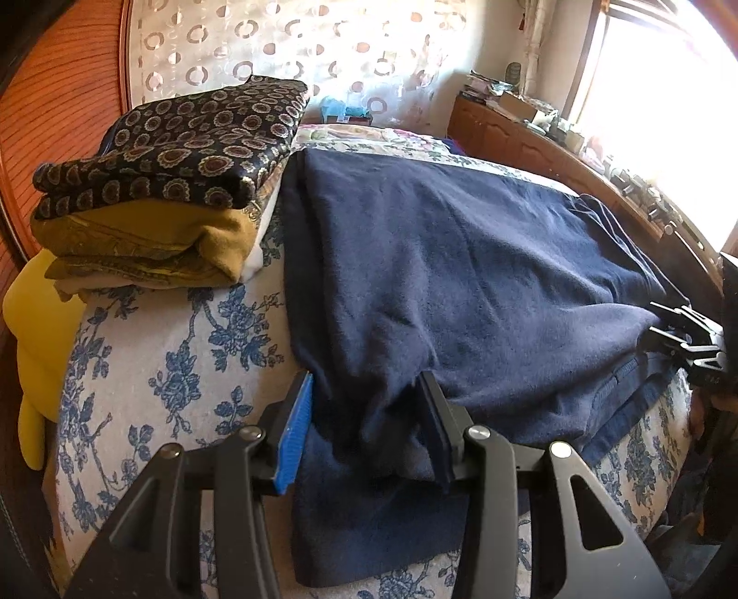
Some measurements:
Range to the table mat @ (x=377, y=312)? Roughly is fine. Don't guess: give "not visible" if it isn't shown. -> not visible
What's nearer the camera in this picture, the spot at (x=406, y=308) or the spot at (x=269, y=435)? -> the spot at (x=269, y=435)
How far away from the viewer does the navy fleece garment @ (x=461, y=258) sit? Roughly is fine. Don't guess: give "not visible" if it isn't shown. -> 0.17 metres
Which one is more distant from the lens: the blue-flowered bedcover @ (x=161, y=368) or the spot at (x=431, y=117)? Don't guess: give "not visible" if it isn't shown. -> the spot at (x=431, y=117)
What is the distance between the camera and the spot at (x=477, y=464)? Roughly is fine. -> 0.07 metres
